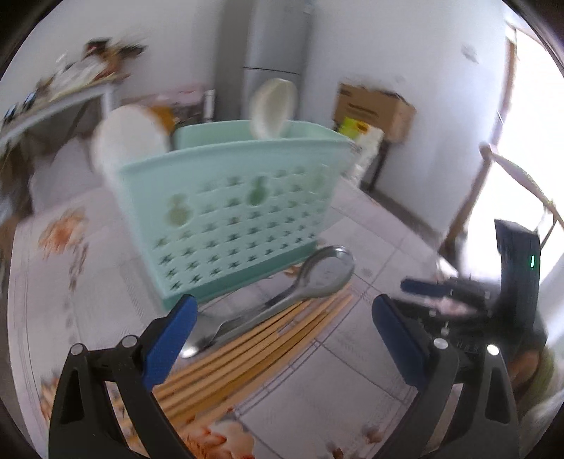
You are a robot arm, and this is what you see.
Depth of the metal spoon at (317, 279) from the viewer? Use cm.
That's 21.0 centimeters.
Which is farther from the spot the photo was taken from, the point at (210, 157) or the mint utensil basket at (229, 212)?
Probably the mint utensil basket at (229, 212).
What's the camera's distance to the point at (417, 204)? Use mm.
Somewhere near 1315 millimeters.
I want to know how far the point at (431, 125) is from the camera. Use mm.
It's roughly 1010 millimeters from the lens.
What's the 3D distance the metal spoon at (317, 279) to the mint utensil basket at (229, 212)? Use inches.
I'd say 4.4 inches.
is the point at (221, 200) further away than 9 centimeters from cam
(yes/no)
Yes.
